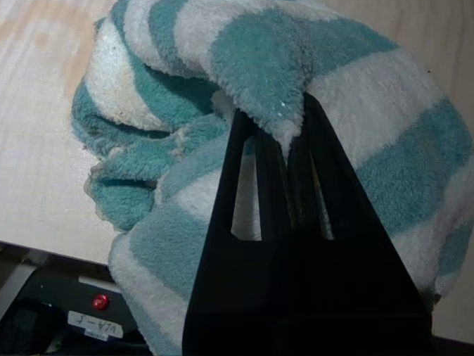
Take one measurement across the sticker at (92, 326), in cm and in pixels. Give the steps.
Physical size ~ 10.2 cm
Edge pixels: (67, 319), (122, 335)
Size in the image = sqrt((122 - 67)**2 + (335 - 319)**2) = 57 px
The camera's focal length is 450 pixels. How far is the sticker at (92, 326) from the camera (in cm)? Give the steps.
Distance = focal length * physical size / size in the image = 450 * 10.2 / 57 = 80.5 cm
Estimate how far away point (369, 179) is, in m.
0.119
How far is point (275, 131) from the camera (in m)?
0.107
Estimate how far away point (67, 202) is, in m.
0.280
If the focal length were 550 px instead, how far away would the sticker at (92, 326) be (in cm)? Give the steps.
Distance = focal length * physical size / size in the image = 550 * 10.2 / 57 = 98.4 cm
